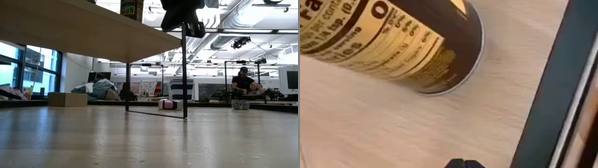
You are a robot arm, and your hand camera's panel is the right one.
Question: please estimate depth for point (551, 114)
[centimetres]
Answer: 12.4 centimetres

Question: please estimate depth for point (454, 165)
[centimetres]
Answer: 9.7 centimetres

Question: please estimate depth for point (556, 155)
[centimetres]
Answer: 11.9 centimetres

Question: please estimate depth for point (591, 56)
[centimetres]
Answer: 12.3 centimetres

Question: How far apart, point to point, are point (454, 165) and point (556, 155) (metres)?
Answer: 0.045 metres

